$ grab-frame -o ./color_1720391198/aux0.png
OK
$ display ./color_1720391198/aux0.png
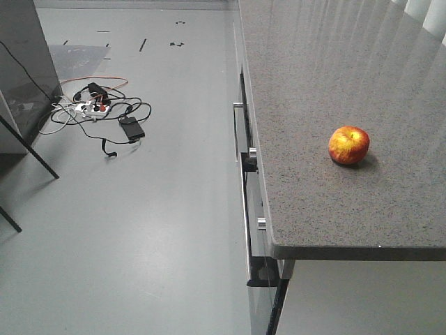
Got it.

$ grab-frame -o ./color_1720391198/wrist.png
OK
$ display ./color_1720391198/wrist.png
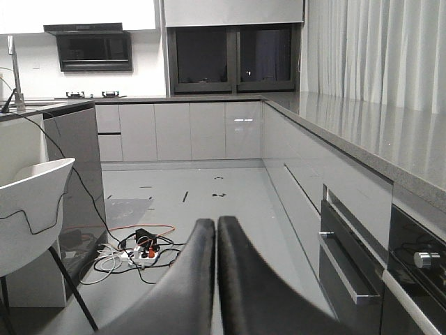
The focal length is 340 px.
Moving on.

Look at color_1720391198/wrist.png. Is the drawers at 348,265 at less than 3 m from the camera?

Yes.

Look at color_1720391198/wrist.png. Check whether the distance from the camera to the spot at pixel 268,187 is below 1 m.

No.

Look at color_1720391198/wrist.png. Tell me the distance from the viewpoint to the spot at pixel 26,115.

1.38 m.

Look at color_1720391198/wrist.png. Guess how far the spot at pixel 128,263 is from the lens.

2.00 m.

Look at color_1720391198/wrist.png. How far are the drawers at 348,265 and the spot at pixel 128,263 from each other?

1.28 m.

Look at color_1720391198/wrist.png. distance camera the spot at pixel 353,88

2.80 m.

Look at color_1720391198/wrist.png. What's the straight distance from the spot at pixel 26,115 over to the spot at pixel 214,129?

2.65 m.

